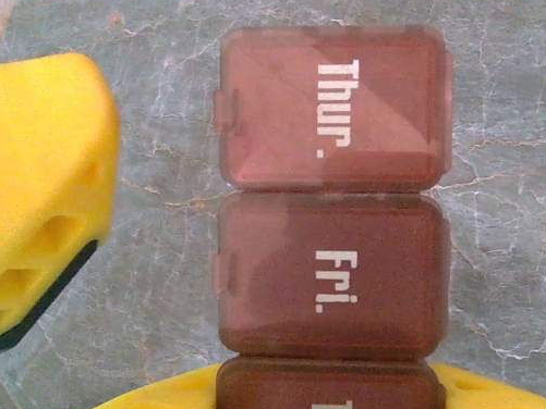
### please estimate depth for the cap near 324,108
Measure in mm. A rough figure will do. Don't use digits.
Seventy-two millimetres

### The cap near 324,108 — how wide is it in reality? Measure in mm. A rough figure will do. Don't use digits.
Twenty-eight millimetres

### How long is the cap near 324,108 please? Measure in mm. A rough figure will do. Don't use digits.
Forty millimetres

